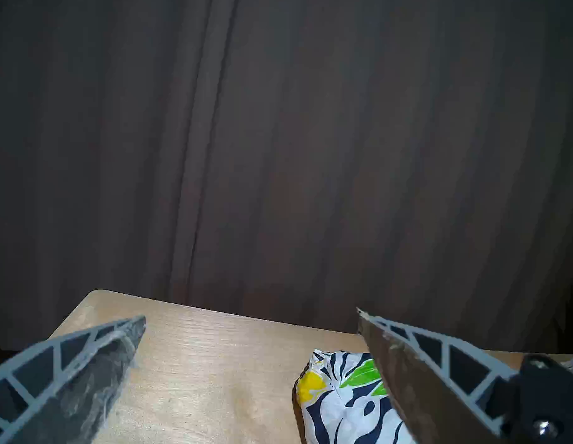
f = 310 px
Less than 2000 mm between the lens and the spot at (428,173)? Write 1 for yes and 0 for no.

1

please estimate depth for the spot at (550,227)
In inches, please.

43.2 in

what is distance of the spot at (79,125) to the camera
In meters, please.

0.846 m

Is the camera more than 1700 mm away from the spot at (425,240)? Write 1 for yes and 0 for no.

0

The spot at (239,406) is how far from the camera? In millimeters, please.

328 mm

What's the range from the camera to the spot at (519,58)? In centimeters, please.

91.5 cm

